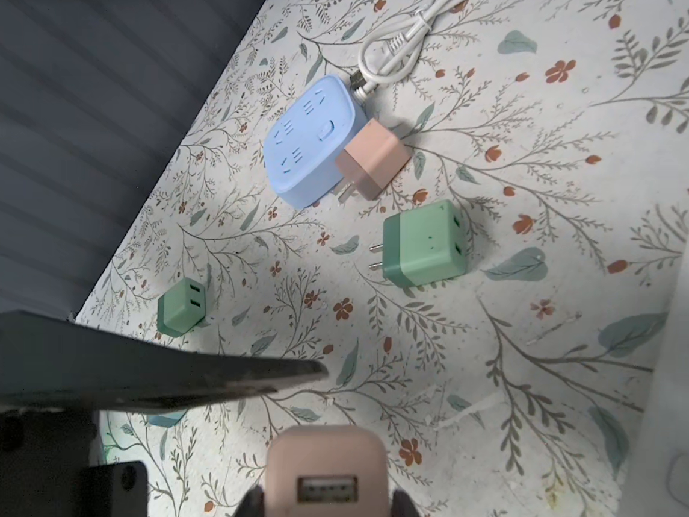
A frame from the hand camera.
(1) For someone facing the camera, would it be right to tell them the green plug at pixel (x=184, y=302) is on their right compared to the teal socket block at pixel (x=425, y=241)?
Solution: yes
(2) Which is horizontally closer to the image's left edge, the green plug or the teal socket block at pixel (x=425, y=241)?
Solution: the green plug
(3) Would the lens need a longer focus distance for the teal socket block at pixel (x=425, y=241) than for the green plug?
Solution: no
(4) In a depth map coloured red for near and blue for far, would the green plug be redder than the teal socket block at pixel (x=425, y=241)?
Solution: no
